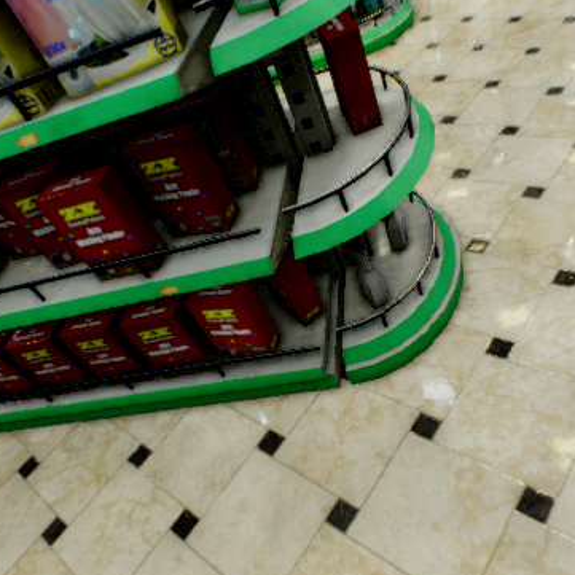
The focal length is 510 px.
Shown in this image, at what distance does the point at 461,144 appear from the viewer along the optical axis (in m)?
3.06

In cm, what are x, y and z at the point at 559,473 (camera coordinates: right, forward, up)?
(87, 155, -60)

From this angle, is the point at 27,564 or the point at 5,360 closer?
the point at 27,564

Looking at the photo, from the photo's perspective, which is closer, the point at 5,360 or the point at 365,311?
the point at 365,311

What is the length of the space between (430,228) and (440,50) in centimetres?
238

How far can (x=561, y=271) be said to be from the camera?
6.94ft

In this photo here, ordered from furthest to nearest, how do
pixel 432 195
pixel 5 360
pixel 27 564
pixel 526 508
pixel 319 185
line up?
pixel 432 195 > pixel 5 360 > pixel 27 564 > pixel 319 185 > pixel 526 508

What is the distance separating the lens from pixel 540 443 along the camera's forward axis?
1640 mm

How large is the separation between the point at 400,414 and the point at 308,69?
4.28ft

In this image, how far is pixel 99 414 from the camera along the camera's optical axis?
2.46 metres

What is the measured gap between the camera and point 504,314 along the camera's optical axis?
2.07 m

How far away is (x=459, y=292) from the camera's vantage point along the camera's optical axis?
2210 millimetres

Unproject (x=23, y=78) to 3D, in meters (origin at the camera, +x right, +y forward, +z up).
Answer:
(-0.67, 1.36, 0.52)

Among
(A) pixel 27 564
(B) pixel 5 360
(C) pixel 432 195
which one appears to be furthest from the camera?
(C) pixel 432 195

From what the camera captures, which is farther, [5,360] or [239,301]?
[5,360]

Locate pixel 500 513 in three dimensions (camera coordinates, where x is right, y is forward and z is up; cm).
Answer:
(67, 153, -71)

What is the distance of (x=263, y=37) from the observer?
4.28 ft

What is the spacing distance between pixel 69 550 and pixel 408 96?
219 cm

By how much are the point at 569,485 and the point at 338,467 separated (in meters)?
0.77

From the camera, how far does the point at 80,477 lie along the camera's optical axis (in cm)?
228

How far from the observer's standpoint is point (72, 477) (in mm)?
2292

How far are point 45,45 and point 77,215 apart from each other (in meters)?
0.52

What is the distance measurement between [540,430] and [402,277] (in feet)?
2.75
